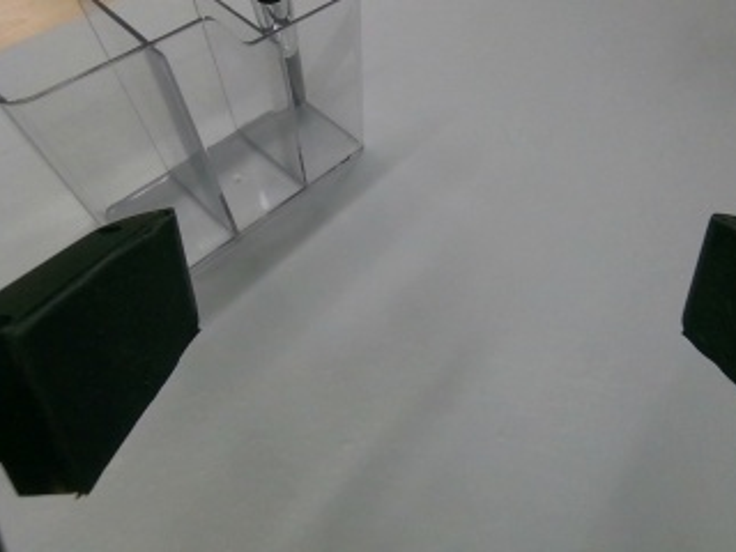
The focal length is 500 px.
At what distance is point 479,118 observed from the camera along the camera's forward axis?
0.277m

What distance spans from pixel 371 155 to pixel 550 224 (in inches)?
3.90

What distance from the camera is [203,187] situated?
20.7cm

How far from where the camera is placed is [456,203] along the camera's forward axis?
24.6 cm

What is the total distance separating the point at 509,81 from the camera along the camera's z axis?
0.961ft

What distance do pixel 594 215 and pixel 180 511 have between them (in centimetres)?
21.9

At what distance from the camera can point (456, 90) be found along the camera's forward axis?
29.0 cm

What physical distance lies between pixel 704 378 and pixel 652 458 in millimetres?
44

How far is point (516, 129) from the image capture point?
27.1cm

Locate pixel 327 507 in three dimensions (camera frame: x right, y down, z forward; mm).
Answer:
(-14, 81, 177)

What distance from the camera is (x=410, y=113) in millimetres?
280

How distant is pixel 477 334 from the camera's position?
0.684 feet

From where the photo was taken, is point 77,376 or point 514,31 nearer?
point 77,376

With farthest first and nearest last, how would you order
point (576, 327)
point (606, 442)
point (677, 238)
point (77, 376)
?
1. point (677, 238)
2. point (576, 327)
3. point (606, 442)
4. point (77, 376)

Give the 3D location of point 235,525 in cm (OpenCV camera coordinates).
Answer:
(-4.5, 8.6, 17.6)

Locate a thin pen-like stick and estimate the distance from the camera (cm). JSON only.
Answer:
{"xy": [284, 51], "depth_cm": 18.5}

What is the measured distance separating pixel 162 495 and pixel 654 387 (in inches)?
7.54

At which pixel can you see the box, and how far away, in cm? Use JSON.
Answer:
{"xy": [189, 127], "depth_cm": 17.6}

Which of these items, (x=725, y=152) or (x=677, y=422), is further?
(x=725, y=152)
